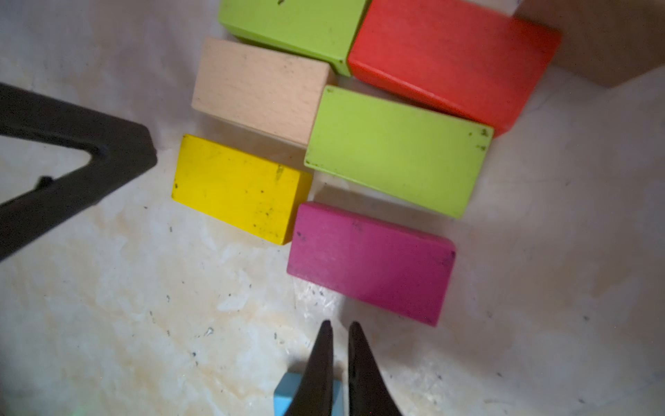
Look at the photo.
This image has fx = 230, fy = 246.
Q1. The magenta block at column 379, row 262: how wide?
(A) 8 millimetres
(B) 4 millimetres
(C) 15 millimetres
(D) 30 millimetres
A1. (D)

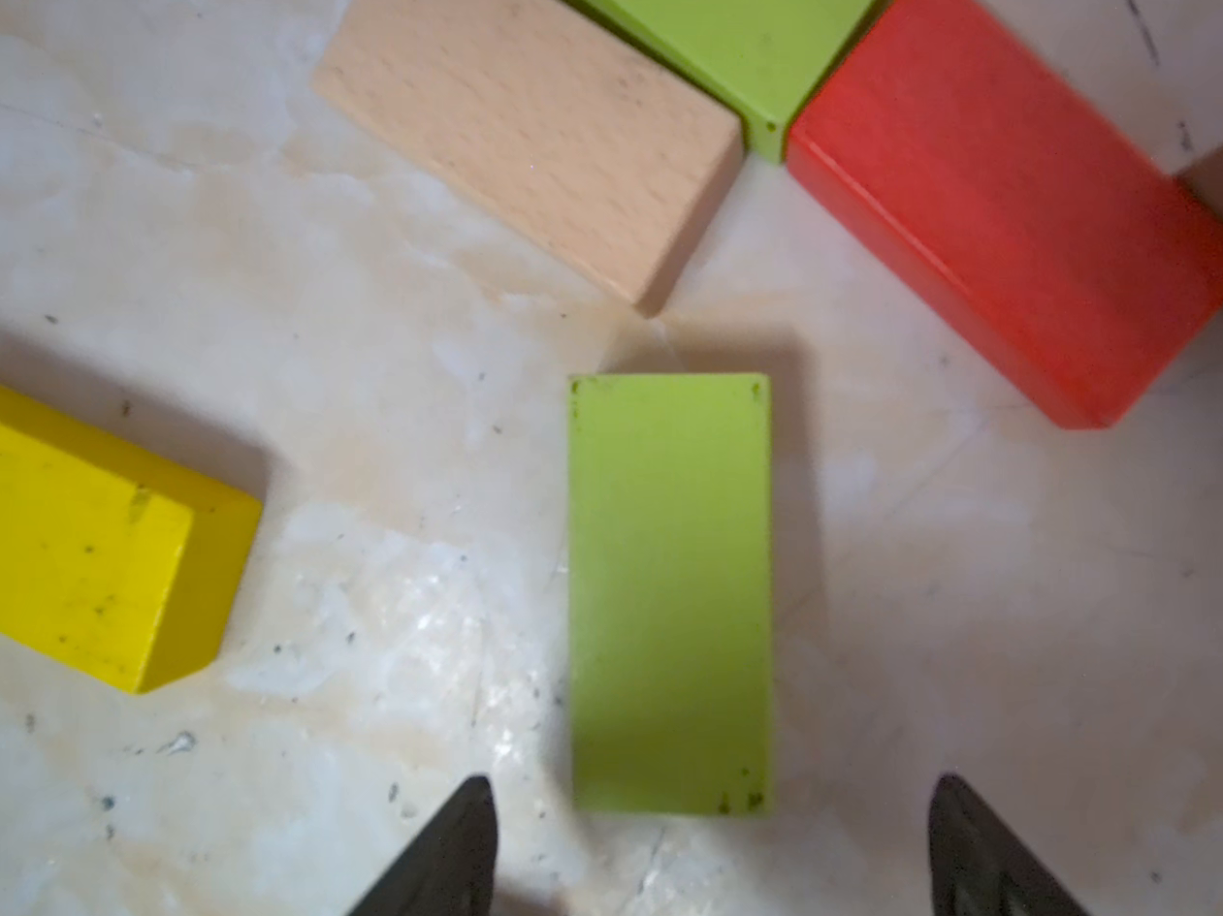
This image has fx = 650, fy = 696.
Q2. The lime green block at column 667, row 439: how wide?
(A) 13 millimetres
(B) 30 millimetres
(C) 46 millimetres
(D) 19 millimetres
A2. (B)

